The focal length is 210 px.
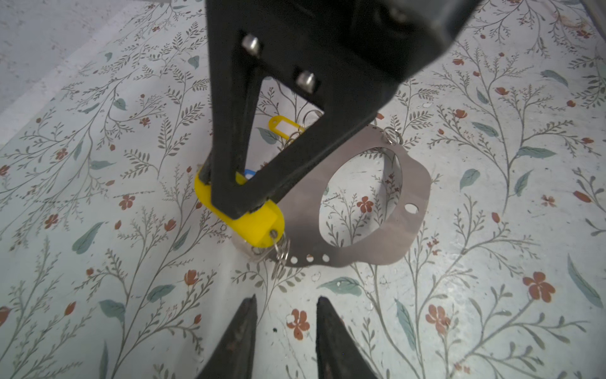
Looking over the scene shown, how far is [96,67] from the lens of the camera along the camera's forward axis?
13.68 inches

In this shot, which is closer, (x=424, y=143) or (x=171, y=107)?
(x=424, y=143)

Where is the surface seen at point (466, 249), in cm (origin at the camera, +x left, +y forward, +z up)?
(-14.0, 16.3, -4.5)

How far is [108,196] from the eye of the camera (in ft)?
0.742

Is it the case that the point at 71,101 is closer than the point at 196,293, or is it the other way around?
the point at 196,293

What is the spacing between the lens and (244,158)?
0.332 feet

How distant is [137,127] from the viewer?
26.9 centimetres

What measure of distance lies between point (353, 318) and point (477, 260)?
103 millimetres

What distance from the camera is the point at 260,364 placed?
6.0cm

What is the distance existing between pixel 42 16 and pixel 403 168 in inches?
22.22

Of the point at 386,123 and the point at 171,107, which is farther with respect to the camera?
the point at 171,107

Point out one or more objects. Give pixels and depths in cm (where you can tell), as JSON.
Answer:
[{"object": "yellow plastic tag", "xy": [259, 226], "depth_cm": 9.8}, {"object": "keyring", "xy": [285, 129]}]

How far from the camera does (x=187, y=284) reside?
176mm

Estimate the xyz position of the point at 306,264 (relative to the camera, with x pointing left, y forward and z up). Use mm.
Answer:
(-17, 170, -58)

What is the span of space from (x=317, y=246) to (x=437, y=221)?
101 millimetres

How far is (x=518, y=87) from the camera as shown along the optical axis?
226mm

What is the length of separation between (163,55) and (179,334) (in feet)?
1.204

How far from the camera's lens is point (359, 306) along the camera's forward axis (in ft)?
0.507
